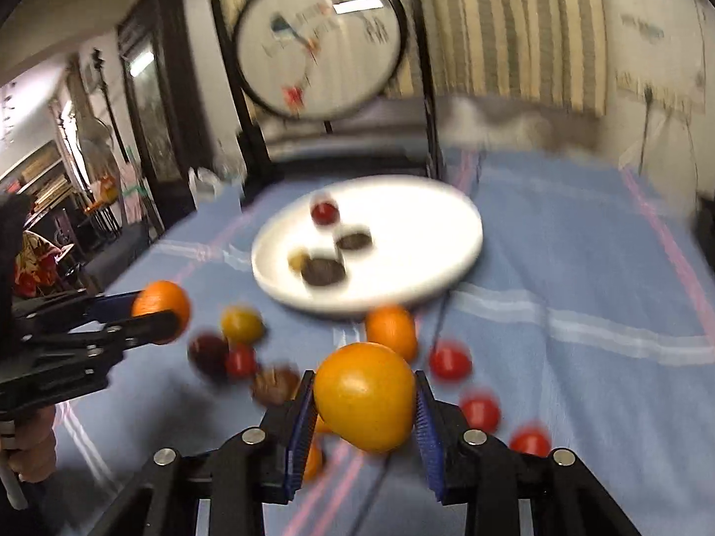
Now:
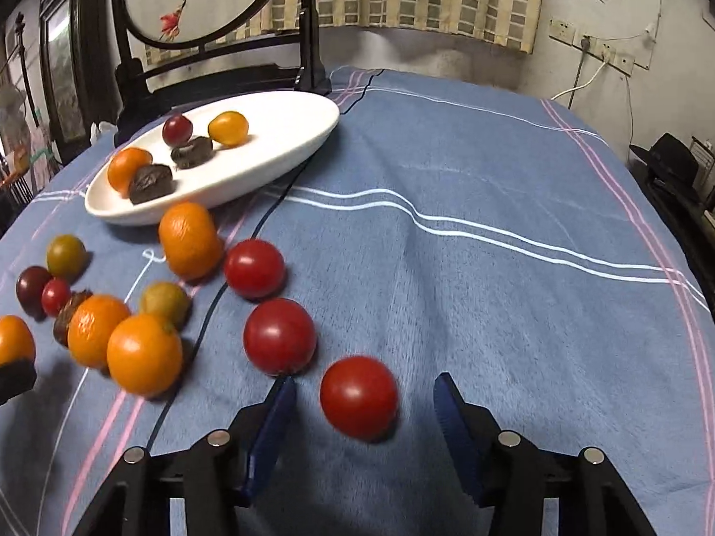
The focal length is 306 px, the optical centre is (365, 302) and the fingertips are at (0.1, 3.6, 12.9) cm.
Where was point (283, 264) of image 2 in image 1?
[470, 362]
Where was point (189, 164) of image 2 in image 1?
[353, 255]
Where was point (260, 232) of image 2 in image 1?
[442, 331]
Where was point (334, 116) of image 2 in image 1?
[481, 225]
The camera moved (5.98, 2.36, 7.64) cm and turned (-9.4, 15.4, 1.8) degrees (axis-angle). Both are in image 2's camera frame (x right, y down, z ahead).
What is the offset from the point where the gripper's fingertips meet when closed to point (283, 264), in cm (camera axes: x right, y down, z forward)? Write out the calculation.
Same point in image 1: (470, 362)
Lens distortion: too large to triangulate
Depth ≈ 14.8 cm
Right of the camera = (x − centre x) × depth ÷ focal length = (283 − 365) × 14.8 ÷ 306 = -4.0 cm
Down from the camera = (y − centre y) × depth ÷ focal length = (264 − 302) × 14.8 ÷ 306 = -1.8 cm
Offset = (right, down, depth) − fingertips = (-4.0, -1.8, 14.8) − (0.1, 3.6, 12.9) = (-4.1, -5.4, 1.9) cm
Between the fingers? no
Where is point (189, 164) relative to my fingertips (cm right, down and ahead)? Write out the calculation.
Same point in image 1: (353, 255)
Lens distortion: too large to triangulate
Depth ≈ 23.1 cm
Right of the camera ≈ -16.5 cm
Down from the camera ≈ -12.9 cm
Offset = (right, down, depth) − fingertips = (-16.5, -12.9, 23.1) − (0.1, 3.6, 12.9) = (-16.6, -16.5, 10.2) cm
Between the fingers? no
